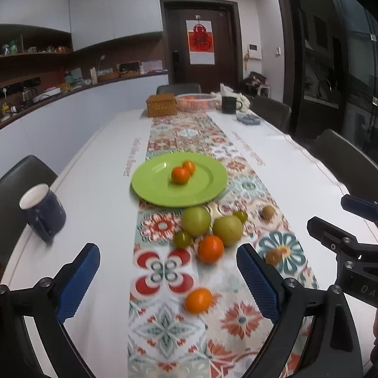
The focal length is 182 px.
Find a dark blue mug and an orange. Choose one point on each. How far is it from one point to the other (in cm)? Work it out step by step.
Dark blue mug: pixel (42, 212), depth ≈ 28.4 cm
Orange: pixel (210, 249), depth ≈ 23.8 cm
Offset across the image ≈ 30.1 cm
Depth offset = 28.4 - 23.8 = 4.6 cm
Straight-line distance = √(offset across the image² + depth offset²) = √(30.1² + 4.6²) = 30.4 cm
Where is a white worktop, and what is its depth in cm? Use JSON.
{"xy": [99, 207], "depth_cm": 38.0}
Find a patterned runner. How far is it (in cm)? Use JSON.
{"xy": [170, 275], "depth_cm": 24.7}
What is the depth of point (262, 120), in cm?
72.4
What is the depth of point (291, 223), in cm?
28.9
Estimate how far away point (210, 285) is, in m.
0.23
